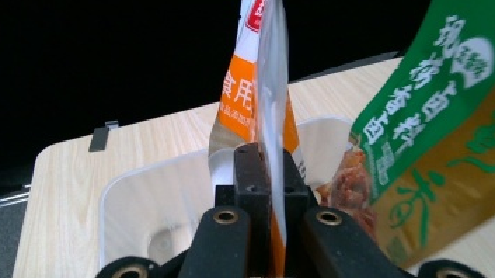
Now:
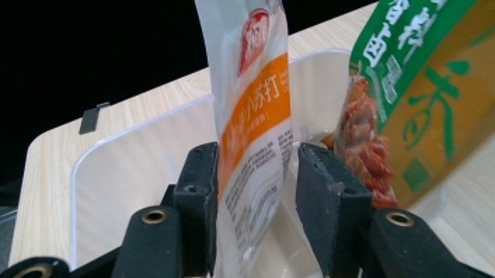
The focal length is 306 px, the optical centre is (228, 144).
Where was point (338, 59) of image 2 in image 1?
[340, 125]
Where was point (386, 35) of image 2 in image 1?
[384, 122]
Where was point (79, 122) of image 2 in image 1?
[88, 139]
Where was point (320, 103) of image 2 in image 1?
[318, 157]
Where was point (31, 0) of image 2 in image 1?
[48, 6]
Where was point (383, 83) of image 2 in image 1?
[378, 164]
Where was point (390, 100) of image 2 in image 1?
[382, 182]
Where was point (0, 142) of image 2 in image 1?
out of view
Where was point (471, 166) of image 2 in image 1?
hidden
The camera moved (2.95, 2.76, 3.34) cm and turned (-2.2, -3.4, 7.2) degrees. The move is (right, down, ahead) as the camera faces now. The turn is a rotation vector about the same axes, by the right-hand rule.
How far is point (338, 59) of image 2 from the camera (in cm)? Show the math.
Same point in image 1: (340, 125)
Lens distortion: small
With the camera's turn undone = (340, 125) rotated by (2.2, 3.4, -7.2) degrees = (357, 97)
Shift in y = 97 - 59 = 38 px
Pixels from centre = 97 - 144 = -47 px
Depth = (focal length * move down - pixels from centre * move ahead) / shift = (306 * 2.76 - (-47) * 3.34) / 38 = (844.56 - (-156.98)) / 38 = 1001.54 / 38 = 26.4 cm
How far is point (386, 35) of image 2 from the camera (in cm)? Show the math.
Same point in image 1: (384, 122)
Lens distortion: small
With the camera's turn undone = (384, 122) rotated by (2.2, 3.4, -7.2) degrees = (403, 88)
Shift in y = 88 - 35 = 53 px
Pixels from centre = 88 - 144 = -56 px
Depth = (focal length * move down - pixels from centre * move ahead) / shift = (306 * 2.76 - (-56) * 3.34) / 53 = (844.56 - (-187.04)) / 53 = 1031.6 / 53 = 19.5 cm
